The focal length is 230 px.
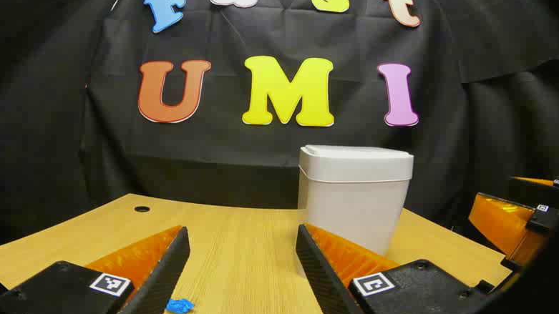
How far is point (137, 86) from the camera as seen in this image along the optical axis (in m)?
0.74

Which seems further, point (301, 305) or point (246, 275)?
point (246, 275)

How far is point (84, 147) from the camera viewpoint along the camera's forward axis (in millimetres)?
705

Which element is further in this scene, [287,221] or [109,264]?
[287,221]

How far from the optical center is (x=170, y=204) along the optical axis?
701 millimetres

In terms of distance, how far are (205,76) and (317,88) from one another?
1.461 ft

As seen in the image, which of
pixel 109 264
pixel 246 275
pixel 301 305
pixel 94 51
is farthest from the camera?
pixel 94 51

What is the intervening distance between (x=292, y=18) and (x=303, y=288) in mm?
1078

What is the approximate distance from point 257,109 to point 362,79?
48.8 centimetres

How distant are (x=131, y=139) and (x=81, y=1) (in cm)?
78.2

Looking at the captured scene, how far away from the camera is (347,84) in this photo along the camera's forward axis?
2.920 feet

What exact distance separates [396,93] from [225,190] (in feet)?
2.74

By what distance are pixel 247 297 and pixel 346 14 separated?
1237mm

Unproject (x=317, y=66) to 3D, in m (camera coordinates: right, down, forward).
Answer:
(0.165, -0.412, 0.861)

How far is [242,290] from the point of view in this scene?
0.33m

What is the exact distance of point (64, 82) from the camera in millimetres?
556

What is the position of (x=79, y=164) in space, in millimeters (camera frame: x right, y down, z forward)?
(-842, 67, 698)

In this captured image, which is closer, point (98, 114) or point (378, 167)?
point (378, 167)

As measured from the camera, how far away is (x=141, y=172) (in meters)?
0.77

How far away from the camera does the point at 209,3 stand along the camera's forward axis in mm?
779

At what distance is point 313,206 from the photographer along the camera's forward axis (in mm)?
353

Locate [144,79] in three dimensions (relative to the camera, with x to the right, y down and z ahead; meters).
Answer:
(-0.535, -0.349, 0.750)

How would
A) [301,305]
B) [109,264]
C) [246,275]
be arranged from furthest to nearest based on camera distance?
[246,275] → [301,305] → [109,264]
